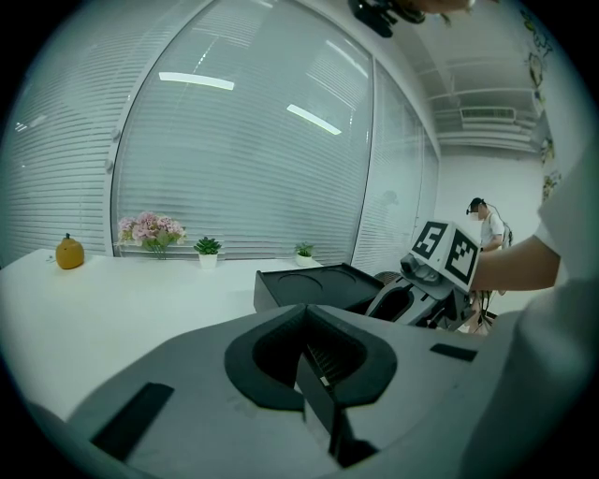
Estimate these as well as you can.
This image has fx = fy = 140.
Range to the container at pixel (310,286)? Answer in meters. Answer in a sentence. The container at pixel (310,286) appears at a camera distance of 0.253 meters.
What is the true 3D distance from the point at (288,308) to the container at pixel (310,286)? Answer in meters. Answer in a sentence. The container at pixel (310,286) lies at a distance from the point at (288,308) of about 0.159 meters.
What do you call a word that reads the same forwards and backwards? A palindrome
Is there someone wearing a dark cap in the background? Yes, a person in the background is wearing a dark cap.
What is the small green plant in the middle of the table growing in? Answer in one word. Pot
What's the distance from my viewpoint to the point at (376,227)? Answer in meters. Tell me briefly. The point at (376,227) is at a depth of 0.857 meters.
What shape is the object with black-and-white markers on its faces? It is shaped like a cube.
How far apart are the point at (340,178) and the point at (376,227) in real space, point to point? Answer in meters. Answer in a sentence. The distance of the point at (340,178) from the point at (376,227) is about 0.442 meters.
